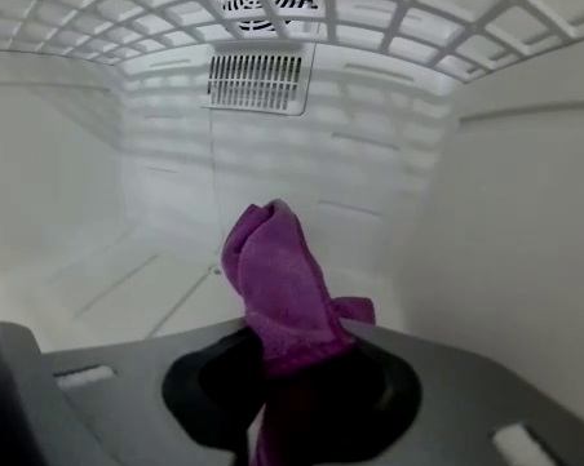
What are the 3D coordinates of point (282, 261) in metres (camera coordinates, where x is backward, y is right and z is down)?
(-0.096, -0.005, 0.014)

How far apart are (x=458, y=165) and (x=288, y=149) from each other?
5.11 inches

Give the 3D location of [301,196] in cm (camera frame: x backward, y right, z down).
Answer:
(-16.9, 0.9, -3.2)

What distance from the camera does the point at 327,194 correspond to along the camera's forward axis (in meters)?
0.163

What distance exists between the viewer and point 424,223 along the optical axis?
0.142 m

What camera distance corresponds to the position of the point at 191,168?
179mm

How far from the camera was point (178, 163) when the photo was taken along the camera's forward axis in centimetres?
17.9

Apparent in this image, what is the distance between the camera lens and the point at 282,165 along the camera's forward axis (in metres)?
0.162

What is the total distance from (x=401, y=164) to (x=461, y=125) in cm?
5.5

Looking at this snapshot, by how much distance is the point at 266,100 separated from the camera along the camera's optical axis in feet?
0.468

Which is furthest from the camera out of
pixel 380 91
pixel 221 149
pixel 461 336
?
pixel 221 149

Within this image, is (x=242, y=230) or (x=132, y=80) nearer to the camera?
(x=242, y=230)

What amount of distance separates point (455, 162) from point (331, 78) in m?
0.113

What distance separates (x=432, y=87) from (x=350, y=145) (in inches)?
3.28

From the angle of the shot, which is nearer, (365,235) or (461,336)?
(461,336)

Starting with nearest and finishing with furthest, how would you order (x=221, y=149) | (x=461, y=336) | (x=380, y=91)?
1. (x=461, y=336)
2. (x=380, y=91)
3. (x=221, y=149)

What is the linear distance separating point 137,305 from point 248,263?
11.4 centimetres

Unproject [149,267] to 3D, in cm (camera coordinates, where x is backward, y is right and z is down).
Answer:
(-16.3, -13.7, 3.5)

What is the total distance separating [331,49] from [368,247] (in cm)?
17.2

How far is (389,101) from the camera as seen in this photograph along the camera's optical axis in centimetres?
12.3

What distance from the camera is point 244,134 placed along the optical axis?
0.158m

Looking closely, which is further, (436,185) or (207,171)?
(207,171)

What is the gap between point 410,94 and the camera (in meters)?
0.117
